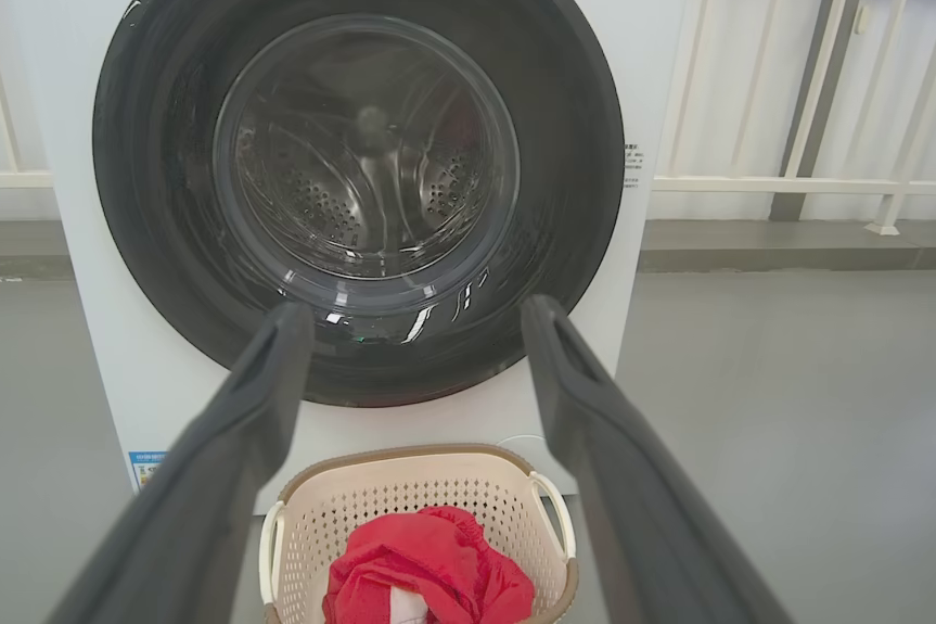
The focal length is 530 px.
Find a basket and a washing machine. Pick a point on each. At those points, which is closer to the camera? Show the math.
Basket: at (350, 489), depth ≈ 64.3 cm
Washing machine: at (350, 28), depth ≈ 48.5 cm
Compare the depths: 48.5 < 64.3
Answer: washing machine
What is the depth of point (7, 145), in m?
1.417
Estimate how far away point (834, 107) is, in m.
1.657
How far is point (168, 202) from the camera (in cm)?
50.3
